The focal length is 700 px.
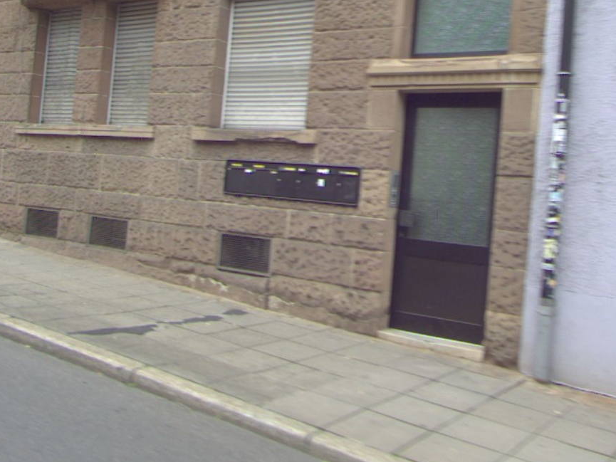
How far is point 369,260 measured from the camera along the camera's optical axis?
6946mm

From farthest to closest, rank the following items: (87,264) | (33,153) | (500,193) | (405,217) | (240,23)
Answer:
(33,153) → (87,264) → (240,23) → (405,217) → (500,193)

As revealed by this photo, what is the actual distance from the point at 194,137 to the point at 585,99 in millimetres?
4553

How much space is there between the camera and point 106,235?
972cm

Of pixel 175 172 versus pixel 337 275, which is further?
pixel 175 172

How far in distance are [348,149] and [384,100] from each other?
0.61 metres

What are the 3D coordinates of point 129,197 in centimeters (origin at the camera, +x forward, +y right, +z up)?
(911, -222, 41)

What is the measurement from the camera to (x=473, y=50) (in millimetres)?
6461

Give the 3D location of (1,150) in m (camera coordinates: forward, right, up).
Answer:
(10.79, -4.48, 1.15)

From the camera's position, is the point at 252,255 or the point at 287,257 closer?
the point at 287,257

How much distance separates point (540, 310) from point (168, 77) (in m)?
5.24

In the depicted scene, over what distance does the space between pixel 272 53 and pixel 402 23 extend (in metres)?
1.82

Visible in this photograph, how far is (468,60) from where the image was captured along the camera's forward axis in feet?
20.6

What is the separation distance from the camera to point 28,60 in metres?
10.4

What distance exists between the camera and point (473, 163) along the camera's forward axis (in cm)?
643

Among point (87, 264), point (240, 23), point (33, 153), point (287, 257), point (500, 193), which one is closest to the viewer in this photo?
point (500, 193)

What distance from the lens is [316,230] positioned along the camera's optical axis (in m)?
7.35

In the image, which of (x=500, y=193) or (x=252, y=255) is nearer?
(x=500, y=193)

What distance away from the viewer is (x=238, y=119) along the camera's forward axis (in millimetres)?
8272

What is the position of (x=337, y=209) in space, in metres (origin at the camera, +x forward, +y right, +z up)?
(7.19, 0.31, 0.21)

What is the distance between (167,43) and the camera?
874 cm

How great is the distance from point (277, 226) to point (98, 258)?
2.95m

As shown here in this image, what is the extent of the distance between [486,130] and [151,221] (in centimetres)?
437
